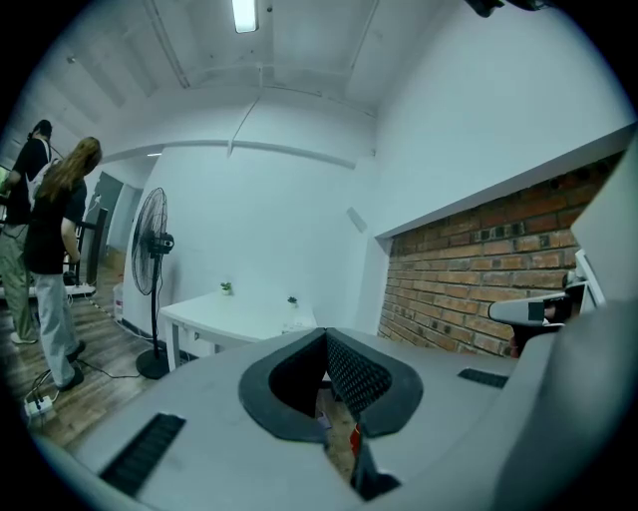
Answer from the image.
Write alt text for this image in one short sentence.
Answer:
Fisheye view past a gripper of a white room with a table, a standing fan, a brick wall section and two people on the left.
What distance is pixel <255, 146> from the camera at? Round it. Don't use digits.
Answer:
Forty-six inches
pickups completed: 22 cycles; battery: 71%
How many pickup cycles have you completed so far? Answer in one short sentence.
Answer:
I have completed 22 pickup cycles so far.
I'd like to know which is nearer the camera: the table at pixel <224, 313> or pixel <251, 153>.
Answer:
The table at pixel <224, 313>
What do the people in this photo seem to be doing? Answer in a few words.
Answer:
Standing together, facing away
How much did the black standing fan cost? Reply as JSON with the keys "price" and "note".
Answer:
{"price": null, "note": "The photo doesn't show what the fan cost, so I can't tell."}
